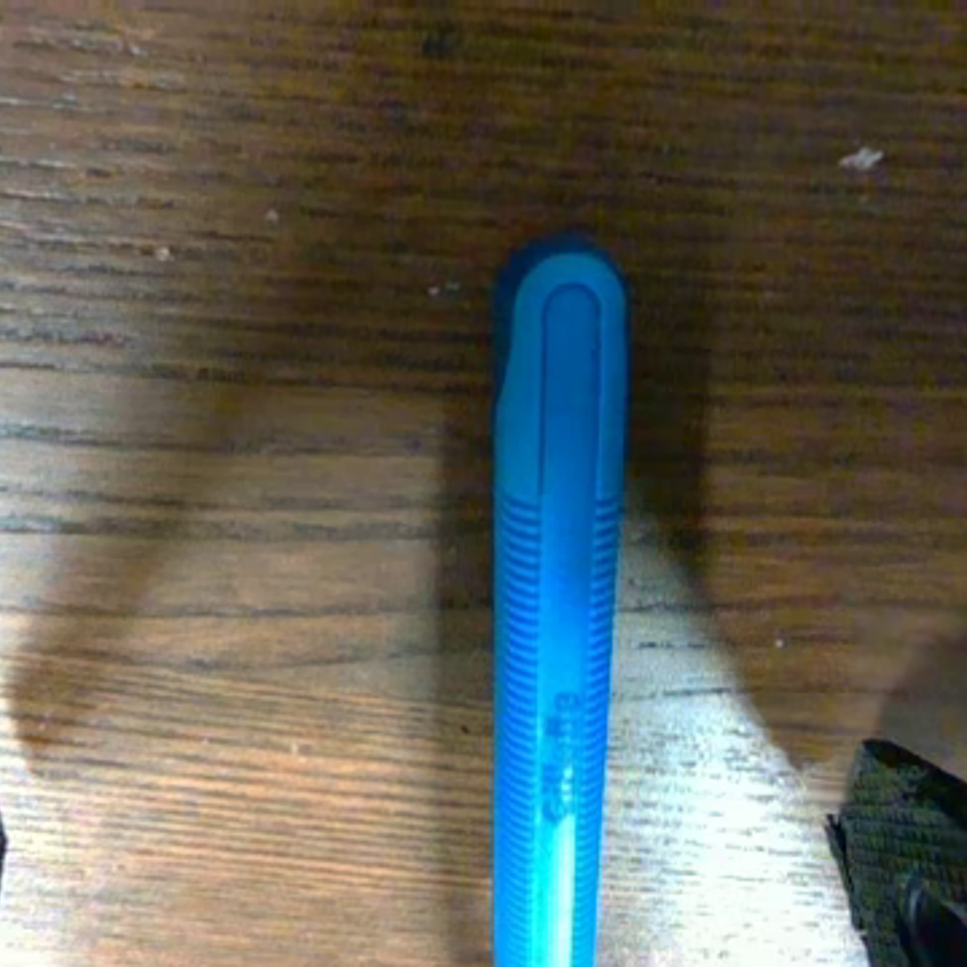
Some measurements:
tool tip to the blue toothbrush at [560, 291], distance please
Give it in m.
0.057 m.
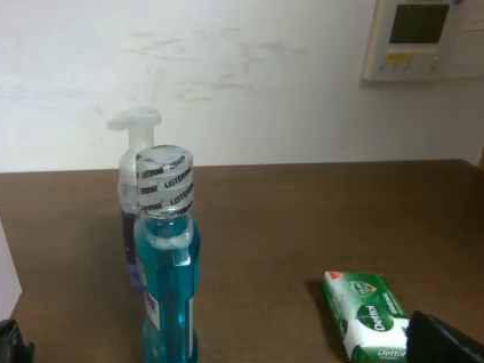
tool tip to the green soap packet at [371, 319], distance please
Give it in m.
0.243 m.
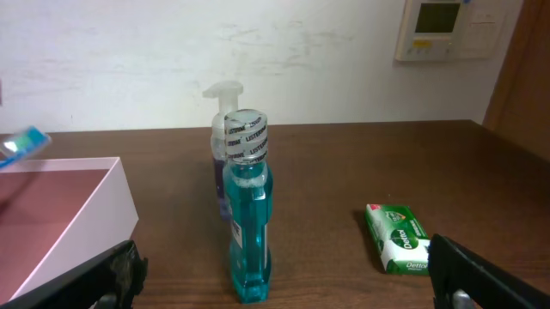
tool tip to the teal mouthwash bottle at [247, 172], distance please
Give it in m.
0.113 m.
